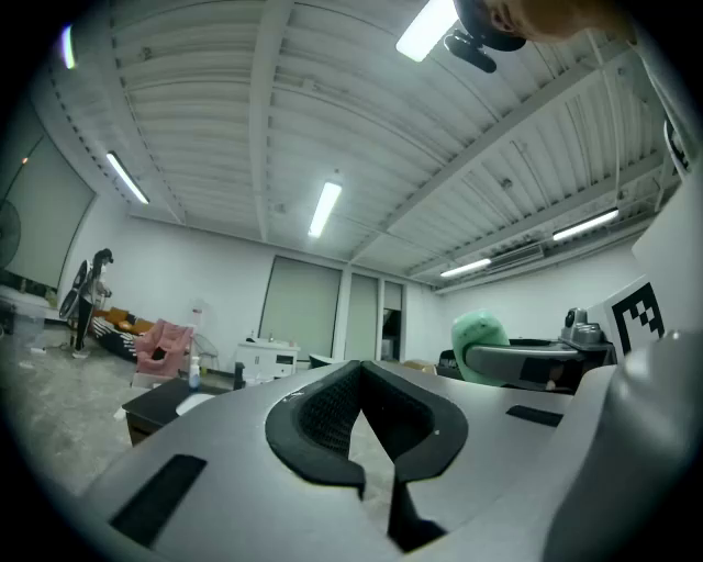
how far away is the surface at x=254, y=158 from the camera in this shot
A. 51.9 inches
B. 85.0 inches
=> A
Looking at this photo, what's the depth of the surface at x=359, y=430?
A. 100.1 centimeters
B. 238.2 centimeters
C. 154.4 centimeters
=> C
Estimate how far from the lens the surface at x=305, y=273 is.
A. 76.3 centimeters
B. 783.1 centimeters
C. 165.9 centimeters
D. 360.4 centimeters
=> D
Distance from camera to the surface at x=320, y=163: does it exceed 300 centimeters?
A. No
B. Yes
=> A
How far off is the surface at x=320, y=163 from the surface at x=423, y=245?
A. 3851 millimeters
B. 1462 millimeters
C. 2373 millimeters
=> C
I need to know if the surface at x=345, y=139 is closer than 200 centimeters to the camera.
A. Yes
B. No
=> A
